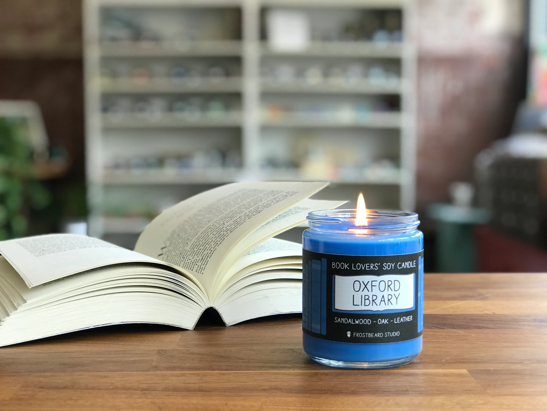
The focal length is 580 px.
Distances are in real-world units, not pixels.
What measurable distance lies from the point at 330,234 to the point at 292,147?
373 centimetres

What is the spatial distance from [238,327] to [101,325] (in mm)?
128

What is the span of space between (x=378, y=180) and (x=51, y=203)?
2070mm

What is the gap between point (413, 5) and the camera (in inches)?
160

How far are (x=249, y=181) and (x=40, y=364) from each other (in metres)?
0.39

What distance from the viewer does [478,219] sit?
145 inches

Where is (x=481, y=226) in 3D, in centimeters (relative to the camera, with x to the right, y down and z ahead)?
(122, 12, 341)

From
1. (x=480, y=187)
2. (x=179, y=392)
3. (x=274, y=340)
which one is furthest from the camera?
(x=480, y=187)

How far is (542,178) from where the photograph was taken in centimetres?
251

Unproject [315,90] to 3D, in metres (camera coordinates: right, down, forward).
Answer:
(0.28, -0.77, 3.88)

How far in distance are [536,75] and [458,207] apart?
3.41 ft

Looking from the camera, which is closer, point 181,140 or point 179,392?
point 179,392

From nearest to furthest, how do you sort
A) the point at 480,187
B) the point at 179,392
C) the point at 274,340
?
1. the point at 179,392
2. the point at 274,340
3. the point at 480,187

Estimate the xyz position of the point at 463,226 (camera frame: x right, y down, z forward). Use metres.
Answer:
(1.22, 0.14, 3.74)

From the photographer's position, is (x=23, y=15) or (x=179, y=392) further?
(x=23, y=15)

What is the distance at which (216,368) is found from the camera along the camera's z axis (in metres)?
0.45

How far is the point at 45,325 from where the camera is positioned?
1.70ft

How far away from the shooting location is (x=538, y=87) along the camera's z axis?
13.0 ft

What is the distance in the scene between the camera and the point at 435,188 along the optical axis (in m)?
4.25

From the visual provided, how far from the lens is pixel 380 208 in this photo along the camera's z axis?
405cm

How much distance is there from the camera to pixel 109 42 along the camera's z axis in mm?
3793

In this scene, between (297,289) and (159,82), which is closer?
(297,289)

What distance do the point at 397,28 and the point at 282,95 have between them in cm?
89
